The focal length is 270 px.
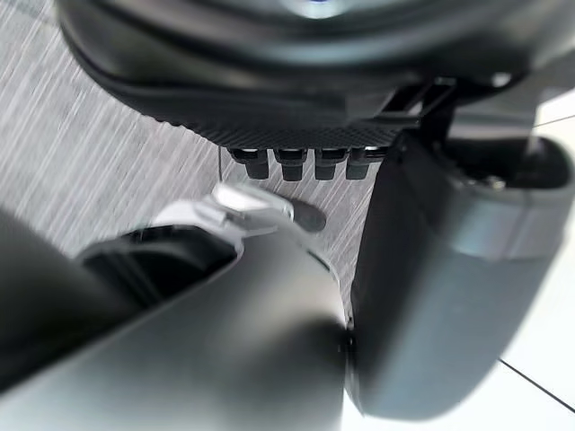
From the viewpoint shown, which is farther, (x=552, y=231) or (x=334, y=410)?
(x=334, y=410)

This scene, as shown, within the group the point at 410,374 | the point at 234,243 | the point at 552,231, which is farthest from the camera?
the point at 234,243

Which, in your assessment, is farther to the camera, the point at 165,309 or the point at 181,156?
the point at 181,156

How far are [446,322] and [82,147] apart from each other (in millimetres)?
740

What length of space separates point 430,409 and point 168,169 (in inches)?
25.43

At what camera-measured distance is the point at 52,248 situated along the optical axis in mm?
62

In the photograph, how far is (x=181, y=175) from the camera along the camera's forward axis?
600 millimetres

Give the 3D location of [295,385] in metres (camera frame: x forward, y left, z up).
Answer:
(0.071, 0.002, -0.041)

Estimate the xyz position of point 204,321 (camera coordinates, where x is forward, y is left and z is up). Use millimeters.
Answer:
(65, 24, -22)

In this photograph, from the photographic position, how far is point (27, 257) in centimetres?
5.3

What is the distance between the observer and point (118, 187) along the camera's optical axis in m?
0.588

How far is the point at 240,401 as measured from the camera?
0.195 feet

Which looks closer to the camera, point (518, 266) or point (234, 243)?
point (518, 266)

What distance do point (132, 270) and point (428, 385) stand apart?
7.9 centimetres

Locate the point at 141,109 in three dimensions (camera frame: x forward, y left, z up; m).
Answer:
(0.060, 0.036, 0.027)

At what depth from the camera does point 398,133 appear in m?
0.062

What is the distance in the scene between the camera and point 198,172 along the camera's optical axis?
60.3 cm

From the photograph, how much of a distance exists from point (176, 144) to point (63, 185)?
25.7 centimetres

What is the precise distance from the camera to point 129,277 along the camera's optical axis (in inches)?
2.60

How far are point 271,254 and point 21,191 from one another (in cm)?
75.2

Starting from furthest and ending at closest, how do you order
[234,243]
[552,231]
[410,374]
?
[234,243]
[410,374]
[552,231]

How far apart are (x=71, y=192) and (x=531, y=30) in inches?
29.90

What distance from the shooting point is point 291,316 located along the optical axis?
85mm
